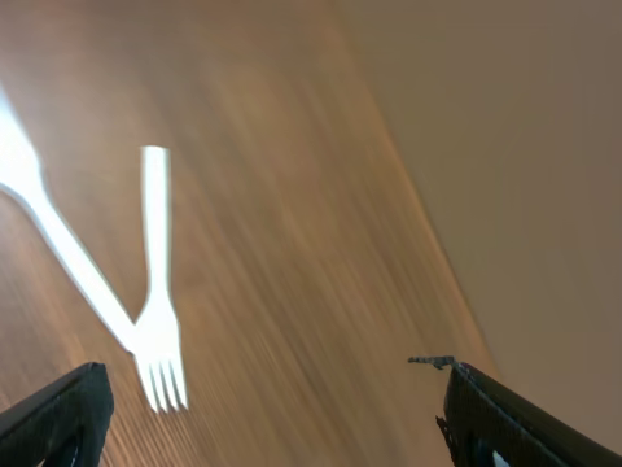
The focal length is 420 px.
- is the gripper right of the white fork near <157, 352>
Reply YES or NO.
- YES
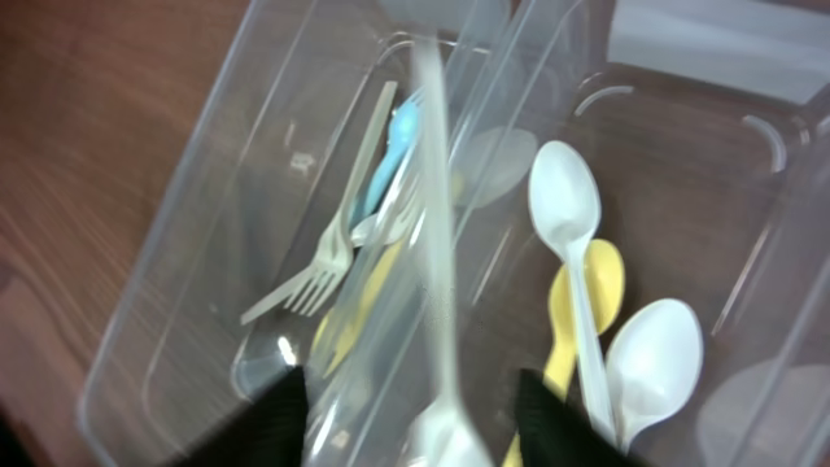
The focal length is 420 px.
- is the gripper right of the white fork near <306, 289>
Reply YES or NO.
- YES
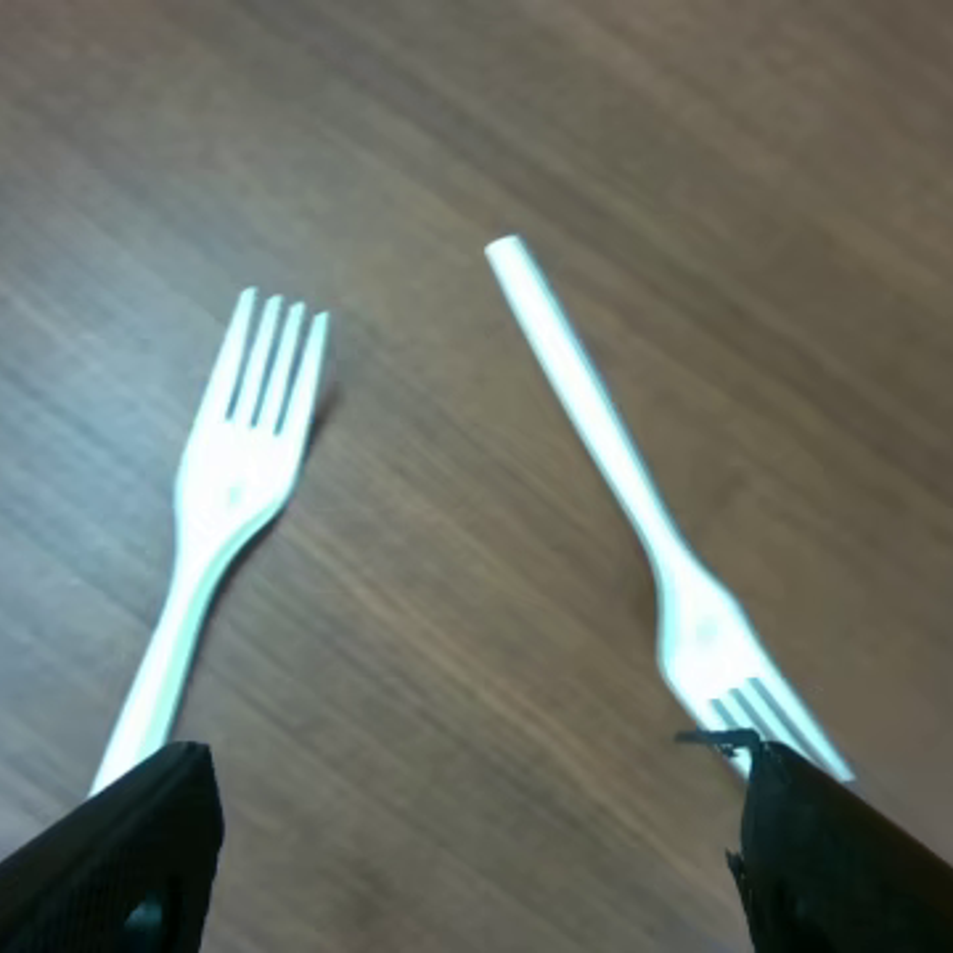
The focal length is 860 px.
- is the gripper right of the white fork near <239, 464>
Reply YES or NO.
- YES
